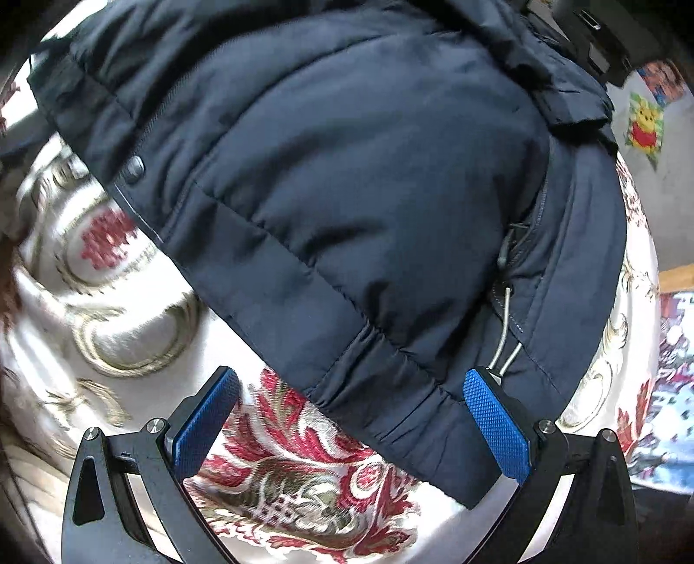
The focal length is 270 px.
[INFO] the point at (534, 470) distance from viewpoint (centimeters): 4.7
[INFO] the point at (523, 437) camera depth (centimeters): 6.1
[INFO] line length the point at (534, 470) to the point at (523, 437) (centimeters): 1.5
